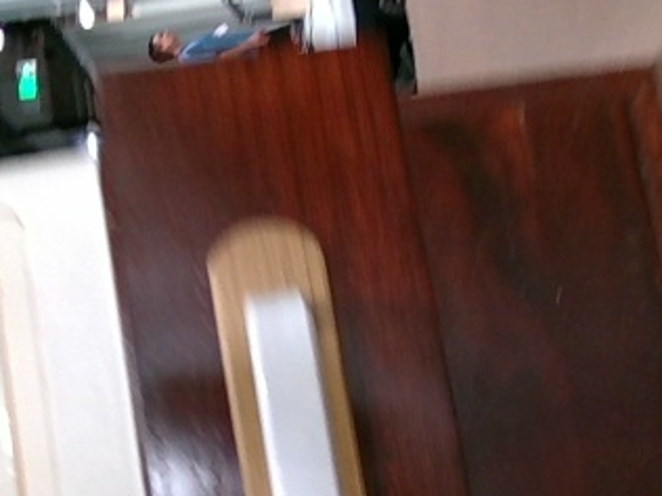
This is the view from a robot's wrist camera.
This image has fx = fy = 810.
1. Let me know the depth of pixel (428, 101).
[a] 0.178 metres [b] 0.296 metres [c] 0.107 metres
b
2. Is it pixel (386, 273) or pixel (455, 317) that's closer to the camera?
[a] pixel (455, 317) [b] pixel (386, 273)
b
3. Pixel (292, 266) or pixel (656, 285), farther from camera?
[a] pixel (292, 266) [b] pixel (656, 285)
b
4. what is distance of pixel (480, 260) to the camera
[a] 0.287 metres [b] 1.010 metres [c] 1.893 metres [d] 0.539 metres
a
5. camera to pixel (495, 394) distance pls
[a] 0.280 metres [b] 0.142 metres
a
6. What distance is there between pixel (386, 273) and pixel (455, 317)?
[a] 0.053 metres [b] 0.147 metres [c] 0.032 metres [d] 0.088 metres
d
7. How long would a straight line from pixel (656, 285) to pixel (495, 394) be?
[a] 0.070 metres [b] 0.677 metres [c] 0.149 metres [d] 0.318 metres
a
